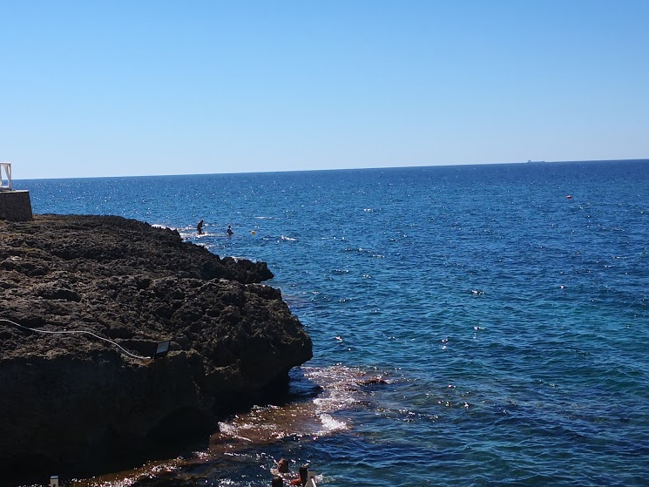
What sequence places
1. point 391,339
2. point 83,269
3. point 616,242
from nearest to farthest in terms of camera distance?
point 83,269
point 391,339
point 616,242

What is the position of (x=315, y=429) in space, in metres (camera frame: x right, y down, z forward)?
(-0.19, 4.14, 23.17)

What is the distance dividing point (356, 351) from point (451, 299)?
14602mm

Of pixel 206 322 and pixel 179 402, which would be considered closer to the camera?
pixel 179 402

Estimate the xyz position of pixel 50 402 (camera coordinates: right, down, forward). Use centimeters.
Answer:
(-495, 285, 1833)

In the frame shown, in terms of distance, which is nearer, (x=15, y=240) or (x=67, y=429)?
(x=67, y=429)

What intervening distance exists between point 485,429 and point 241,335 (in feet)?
20.2

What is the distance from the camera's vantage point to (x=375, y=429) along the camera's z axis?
23.5 m

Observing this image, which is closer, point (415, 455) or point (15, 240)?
point (415, 455)

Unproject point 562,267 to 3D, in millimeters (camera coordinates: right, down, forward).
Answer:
(13435, 1497, 61499)

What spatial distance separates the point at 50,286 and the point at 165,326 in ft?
9.31

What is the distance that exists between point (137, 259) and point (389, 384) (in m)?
8.95

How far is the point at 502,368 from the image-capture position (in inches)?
1238

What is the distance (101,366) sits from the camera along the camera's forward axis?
62.7ft

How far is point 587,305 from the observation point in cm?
4542

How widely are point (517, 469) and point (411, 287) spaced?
108 feet

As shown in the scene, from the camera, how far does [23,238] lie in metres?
32.6

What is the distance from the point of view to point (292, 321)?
94.4 feet

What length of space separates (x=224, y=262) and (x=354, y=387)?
14092 mm

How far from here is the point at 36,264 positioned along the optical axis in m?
27.3

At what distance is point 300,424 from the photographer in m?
23.5

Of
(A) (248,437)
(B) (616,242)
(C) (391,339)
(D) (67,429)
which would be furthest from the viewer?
(B) (616,242)

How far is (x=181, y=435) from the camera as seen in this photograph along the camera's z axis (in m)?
21.0
